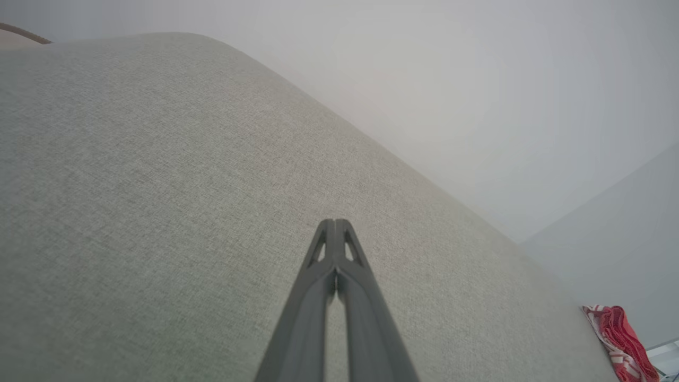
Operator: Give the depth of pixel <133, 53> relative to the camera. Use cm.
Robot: 28.5 centimetres
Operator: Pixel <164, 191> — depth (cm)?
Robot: 18.6 centimetres
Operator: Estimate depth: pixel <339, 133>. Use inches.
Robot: 15.5 inches
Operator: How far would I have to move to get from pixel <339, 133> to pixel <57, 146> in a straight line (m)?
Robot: 0.303 metres
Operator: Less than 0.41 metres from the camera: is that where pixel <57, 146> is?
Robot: yes
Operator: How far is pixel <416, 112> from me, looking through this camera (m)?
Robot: 0.647 metres
